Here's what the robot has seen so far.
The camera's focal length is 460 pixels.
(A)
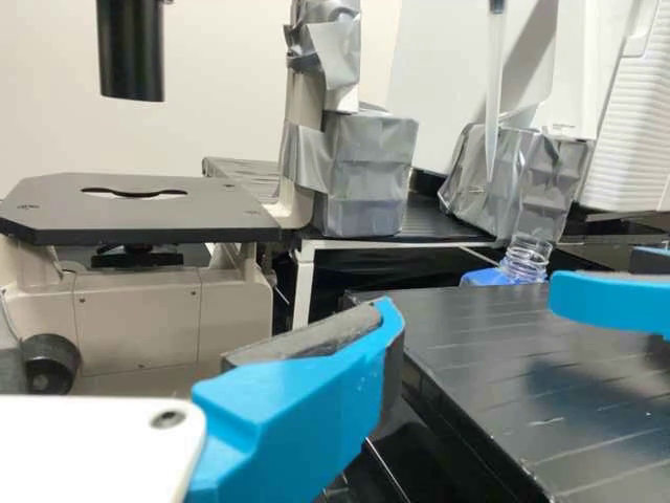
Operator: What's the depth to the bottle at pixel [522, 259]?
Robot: 40.1 cm
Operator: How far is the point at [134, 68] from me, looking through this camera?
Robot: 32.7 cm
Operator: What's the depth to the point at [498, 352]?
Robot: 25.5 cm
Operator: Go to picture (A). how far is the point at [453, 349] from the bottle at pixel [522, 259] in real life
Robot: 18.4 cm
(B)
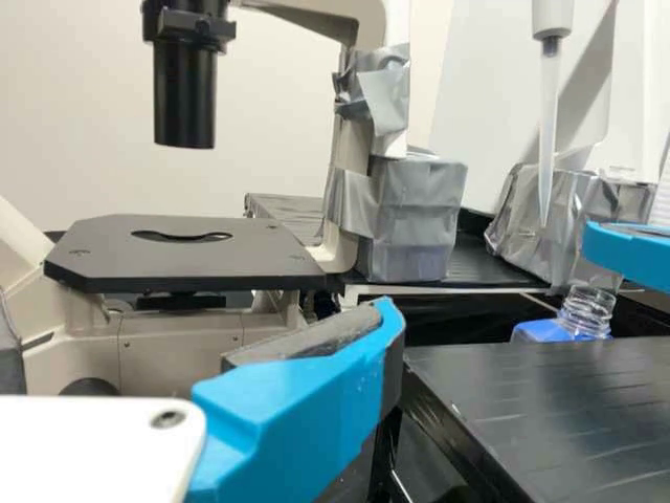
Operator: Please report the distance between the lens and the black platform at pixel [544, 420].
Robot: 23.5 cm
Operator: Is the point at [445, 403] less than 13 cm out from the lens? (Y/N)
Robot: N
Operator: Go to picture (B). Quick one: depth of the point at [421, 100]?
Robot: 130.2 cm
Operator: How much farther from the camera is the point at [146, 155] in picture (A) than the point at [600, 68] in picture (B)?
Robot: 65.4 cm
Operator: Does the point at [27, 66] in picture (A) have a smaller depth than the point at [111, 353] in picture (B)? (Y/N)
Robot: N
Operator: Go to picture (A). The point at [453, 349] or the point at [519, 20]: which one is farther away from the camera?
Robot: The point at [519, 20]
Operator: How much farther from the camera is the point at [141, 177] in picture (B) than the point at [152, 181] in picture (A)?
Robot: 73.8 cm
